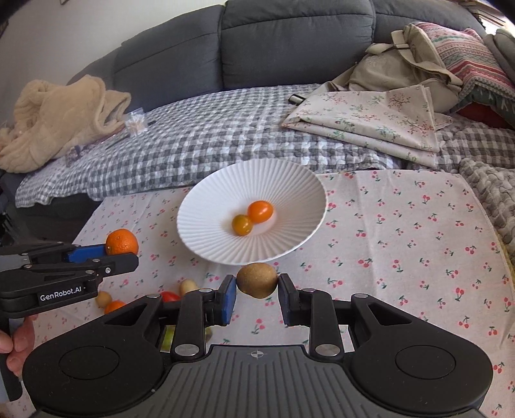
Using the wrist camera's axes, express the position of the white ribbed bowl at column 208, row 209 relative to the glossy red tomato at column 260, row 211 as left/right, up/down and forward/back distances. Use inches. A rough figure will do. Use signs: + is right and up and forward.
[-3, 0, 1]
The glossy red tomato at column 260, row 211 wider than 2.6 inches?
No
